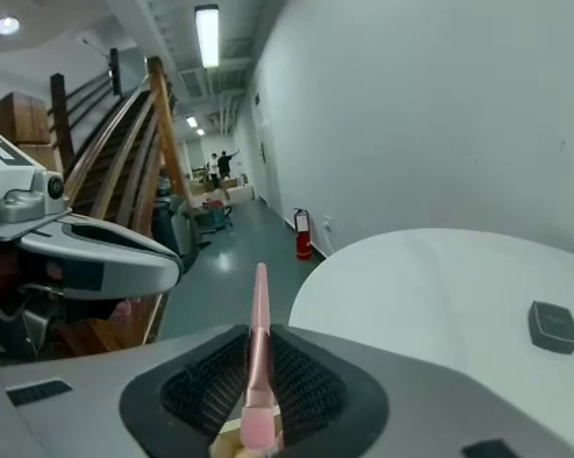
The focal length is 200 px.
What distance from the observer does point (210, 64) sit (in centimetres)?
206.1

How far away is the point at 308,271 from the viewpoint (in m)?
1.770

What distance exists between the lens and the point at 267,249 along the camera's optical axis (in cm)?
224.7

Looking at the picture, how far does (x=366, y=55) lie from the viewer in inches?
28.52

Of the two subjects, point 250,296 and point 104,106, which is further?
point 104,106

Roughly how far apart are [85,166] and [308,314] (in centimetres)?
101.2

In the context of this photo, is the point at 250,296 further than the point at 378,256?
Yes

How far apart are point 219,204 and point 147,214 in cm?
149.5

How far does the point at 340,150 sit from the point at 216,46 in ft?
6.311

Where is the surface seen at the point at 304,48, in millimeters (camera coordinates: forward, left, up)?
(1166, -154, 1259)

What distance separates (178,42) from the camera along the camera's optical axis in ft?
5.828

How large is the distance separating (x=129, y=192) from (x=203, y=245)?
4.915 feet

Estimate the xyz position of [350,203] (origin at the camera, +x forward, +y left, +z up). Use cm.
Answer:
(121.7, -37.9, 15.2)

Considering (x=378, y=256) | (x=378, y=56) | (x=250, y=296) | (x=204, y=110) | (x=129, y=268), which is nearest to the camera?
(x=129, y=268)

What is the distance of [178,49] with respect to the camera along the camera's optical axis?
6.281 feet

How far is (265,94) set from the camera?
2328mm

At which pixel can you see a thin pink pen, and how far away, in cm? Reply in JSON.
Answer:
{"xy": [257, 315], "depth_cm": 12.5}

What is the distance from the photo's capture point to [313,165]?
5.203ft
